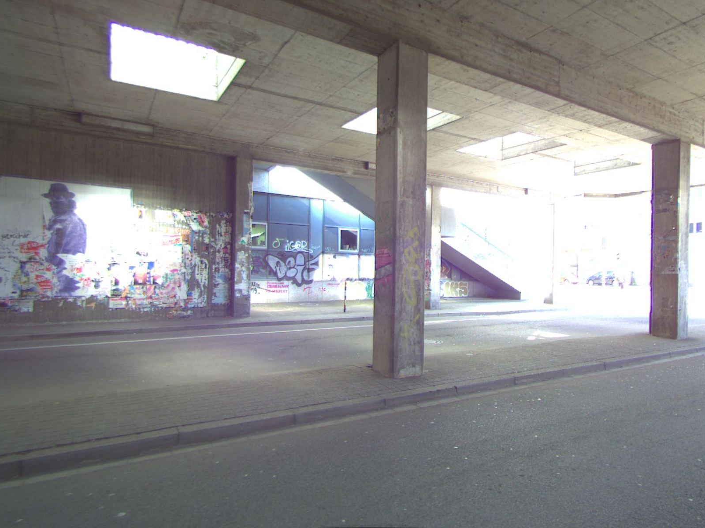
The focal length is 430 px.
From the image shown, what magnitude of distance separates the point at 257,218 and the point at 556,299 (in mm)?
13782

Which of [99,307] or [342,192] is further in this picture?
[342,192]

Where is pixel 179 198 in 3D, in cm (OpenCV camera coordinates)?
(-467, -172, 1202)

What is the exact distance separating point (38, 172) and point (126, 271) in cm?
287

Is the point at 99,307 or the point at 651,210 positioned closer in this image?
the point at 651,210

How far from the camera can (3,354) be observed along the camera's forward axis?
7.28 metres

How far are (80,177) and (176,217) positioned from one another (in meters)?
2.28

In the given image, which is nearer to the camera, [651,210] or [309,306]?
[651,210]

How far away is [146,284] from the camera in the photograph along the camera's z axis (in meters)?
11.7

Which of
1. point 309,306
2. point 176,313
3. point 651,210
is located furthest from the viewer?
point 309,306

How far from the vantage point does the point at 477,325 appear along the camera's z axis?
10954 millimetres

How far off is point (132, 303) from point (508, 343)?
9.32 metres

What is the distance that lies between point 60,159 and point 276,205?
737cm

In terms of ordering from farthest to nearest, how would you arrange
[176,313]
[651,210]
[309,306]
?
[309,306] → [176,313] → [651,210]

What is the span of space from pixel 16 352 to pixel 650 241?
40.3 feet

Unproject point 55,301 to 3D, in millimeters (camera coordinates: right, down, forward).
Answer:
(-7061, 857, 10715)

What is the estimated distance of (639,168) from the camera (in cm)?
1434

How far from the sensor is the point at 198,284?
484 inches

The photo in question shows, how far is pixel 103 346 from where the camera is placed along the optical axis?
8.12 meters

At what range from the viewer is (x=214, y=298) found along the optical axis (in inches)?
492

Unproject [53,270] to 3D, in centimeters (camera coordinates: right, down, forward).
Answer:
(-712, 15, 1071)

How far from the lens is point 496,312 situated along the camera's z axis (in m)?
14.9

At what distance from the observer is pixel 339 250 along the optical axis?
18211 mm
